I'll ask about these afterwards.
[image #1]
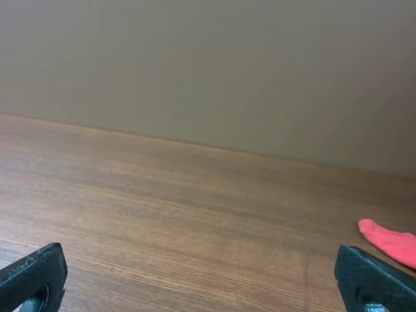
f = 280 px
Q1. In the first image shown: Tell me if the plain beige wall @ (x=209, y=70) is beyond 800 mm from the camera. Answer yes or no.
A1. No

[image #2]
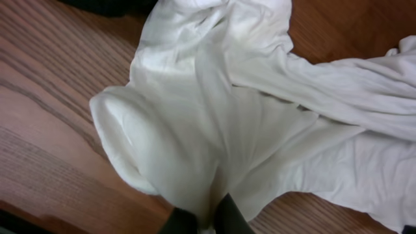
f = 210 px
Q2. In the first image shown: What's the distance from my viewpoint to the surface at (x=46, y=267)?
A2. 82 mm

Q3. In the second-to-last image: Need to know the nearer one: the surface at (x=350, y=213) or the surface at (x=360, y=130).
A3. The surface at (x=350, y=213)

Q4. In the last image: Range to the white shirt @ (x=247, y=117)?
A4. 243 mm

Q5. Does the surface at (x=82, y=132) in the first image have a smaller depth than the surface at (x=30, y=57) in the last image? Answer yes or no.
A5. No

